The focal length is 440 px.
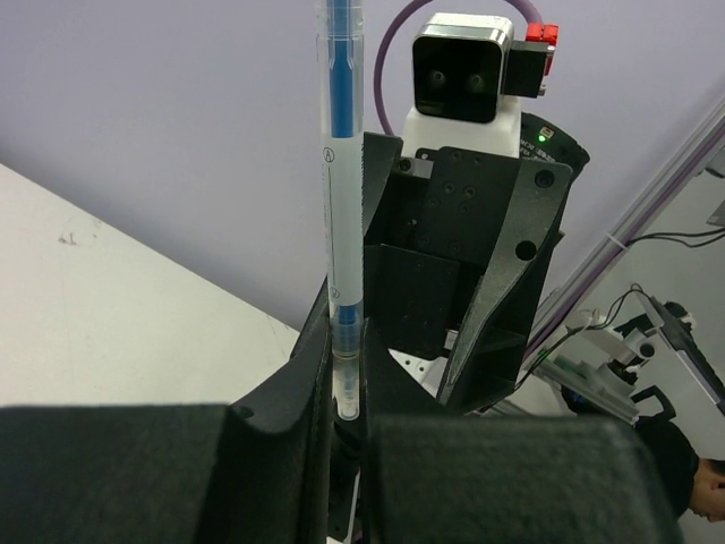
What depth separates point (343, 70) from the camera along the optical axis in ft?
0.312

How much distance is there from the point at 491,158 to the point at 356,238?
104 millimetres

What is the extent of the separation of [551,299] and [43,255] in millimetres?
783

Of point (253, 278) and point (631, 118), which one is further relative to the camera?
point (253, 278)

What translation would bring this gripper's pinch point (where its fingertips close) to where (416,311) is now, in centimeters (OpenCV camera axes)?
(3.0, -0.8, 5.6)

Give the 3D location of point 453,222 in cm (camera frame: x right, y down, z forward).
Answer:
(3.8, -2.4, 20.0)

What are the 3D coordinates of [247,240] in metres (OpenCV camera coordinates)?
(-0.218, -0.061, 0.789)

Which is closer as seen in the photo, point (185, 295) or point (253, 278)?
point (185, 295)

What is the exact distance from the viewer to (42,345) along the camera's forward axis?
0.500 metres

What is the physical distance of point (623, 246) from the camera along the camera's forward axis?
0.685 meters

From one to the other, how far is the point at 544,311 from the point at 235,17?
686 millimetres

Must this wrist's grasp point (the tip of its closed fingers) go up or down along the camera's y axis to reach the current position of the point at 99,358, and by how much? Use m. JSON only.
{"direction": "down", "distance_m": 0.076}

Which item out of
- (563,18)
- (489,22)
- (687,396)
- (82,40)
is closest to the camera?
(489,22)

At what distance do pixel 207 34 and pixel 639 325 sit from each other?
0.886 meters

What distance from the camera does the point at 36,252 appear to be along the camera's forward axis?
2.001ft

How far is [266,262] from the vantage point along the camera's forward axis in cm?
79.9

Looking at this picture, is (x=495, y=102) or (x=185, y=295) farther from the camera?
(x=185, y=295)

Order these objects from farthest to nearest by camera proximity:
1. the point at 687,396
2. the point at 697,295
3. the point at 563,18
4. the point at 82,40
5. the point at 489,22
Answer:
the point at 687,396 > the point at 697,295 > the point at 82,40 > the point at 563,18 > the point at 489,22

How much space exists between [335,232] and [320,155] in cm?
64.3

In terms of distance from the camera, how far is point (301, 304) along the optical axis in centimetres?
82.1

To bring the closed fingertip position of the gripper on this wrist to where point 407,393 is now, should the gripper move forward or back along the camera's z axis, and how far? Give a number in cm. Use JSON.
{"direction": "back", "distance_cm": 6.3}

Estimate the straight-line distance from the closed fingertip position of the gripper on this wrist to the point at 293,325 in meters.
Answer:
0.704

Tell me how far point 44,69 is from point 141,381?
0.566 m

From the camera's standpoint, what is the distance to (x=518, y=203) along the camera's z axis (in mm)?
179

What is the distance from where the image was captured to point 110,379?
511 mm

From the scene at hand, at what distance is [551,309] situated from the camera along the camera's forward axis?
752mm

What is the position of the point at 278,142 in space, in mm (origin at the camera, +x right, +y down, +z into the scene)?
(-150, -218, 725)
